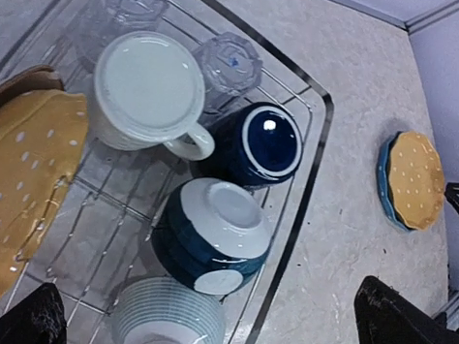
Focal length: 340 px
Q1. With y growing downward, would a filter keeping objects whose y is smaller than the y of the cream mug at (146,96) keep the navy mug at (258,151)?
A1. no

Q2. From the camera's spot, on which side of the navy mug at (258,151) should I tell someone to look for the cream mug at (146,96), left or right?
A2. left

Q3. In the camera image, which way does the gripper travel when it goes straight from the navy mug at (258,151) over to the cream mug at (146,96): right or left?
A3. left

